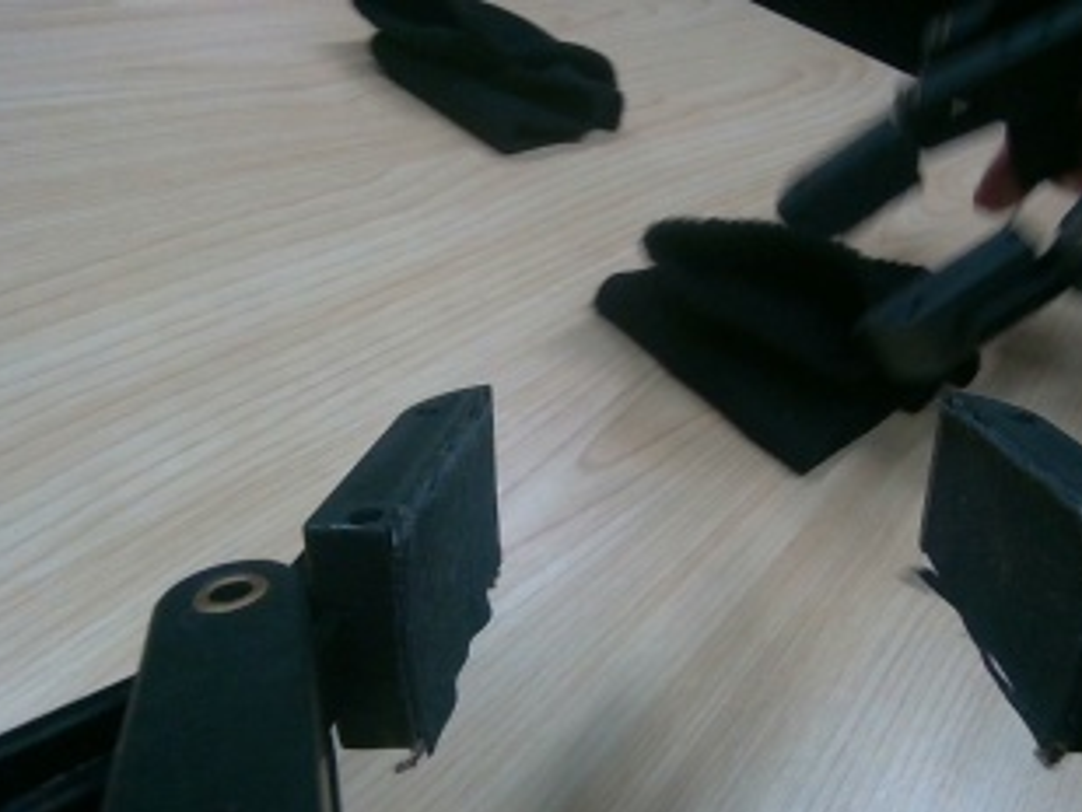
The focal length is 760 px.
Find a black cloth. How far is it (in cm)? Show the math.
Position in the image: (751, 302)
Opposite edges: (675, 221), (901, 409)
Size in the image = √((901 - 675)² + (409 - 221)²) = 294 px
True size ≈ 8.5 cm
Distance from the camera = focal length × true size / size in the image = 760 × 8.5 / 294 = 22.0 cm
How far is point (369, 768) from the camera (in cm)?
12.1
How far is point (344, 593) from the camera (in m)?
0.069
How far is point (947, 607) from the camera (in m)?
0.175
